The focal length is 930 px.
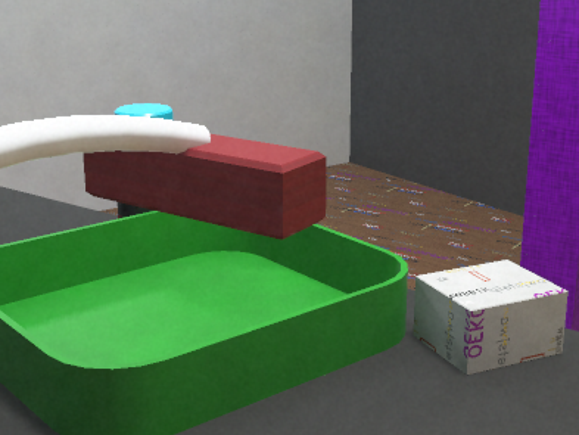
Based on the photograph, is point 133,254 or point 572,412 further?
point 133,254

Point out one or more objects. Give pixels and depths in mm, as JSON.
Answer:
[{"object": "bin", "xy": [167, 308], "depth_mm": 802}, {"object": "box", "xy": [489, 316], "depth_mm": 683}]

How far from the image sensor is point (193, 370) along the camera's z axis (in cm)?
61.1

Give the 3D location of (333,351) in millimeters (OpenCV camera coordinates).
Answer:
(33, 99, 693)

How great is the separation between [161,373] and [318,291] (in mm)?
268

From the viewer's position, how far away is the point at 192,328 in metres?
0.765

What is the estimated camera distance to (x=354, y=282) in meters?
0.822

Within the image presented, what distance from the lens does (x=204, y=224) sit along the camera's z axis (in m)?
0.927

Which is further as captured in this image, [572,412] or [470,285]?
[470,285]

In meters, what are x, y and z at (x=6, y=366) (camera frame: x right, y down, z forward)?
(-0.201, 0.106, 0.666)

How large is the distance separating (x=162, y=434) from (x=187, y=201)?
32.8cm

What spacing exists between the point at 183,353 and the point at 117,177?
28.7 centimetres

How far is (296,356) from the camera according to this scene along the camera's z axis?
0.669 meters

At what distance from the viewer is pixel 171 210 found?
32.4 cm

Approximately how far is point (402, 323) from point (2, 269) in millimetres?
344

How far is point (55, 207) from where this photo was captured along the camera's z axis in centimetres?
109.3

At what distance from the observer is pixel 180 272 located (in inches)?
34.84
